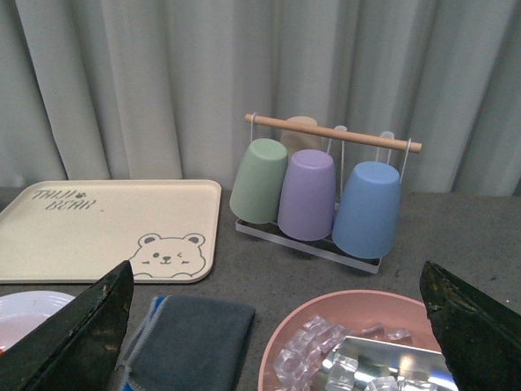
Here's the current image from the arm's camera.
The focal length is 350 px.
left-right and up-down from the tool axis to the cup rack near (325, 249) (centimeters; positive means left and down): -11, 26
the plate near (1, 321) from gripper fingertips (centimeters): 43
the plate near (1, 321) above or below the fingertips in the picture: below
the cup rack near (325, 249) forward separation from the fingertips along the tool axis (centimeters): 32
